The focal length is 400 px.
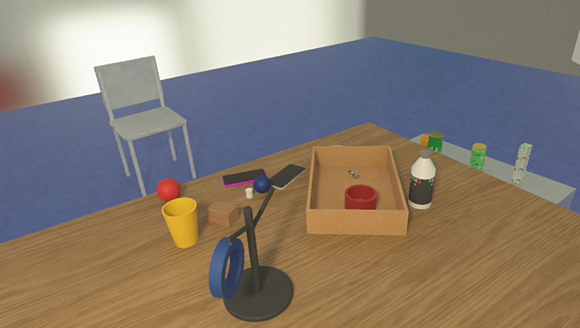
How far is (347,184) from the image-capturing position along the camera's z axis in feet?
4.170

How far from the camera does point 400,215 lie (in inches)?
39.88

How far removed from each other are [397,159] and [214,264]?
900 mm

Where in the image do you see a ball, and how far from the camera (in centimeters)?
[262,184], 122.6 centimeters

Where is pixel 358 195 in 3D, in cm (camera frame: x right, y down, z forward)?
(20.6, 9.5, 118.8)

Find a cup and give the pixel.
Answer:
(183,223)

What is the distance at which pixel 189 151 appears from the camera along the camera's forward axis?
9.423 feet

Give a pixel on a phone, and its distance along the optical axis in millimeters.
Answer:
[286,176], 1327 millimeters

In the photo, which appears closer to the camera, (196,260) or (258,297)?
(258,297)

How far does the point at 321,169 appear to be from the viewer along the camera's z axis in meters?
1.370

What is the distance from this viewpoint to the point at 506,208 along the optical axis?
3.670 feet

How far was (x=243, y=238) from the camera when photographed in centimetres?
106.6

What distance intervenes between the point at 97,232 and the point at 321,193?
26.08 inches

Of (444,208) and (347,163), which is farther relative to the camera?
(347,163)

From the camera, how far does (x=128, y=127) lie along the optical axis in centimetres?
272.0

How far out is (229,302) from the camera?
0.858 m

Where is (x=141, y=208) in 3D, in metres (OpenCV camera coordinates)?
(-0.457, 0.138, 1.221)

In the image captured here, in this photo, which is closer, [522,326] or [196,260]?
[522,326]

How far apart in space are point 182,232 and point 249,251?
0.891 ft

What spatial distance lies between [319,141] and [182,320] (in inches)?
36.04

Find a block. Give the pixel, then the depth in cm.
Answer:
(222, 213), 109.9 cm
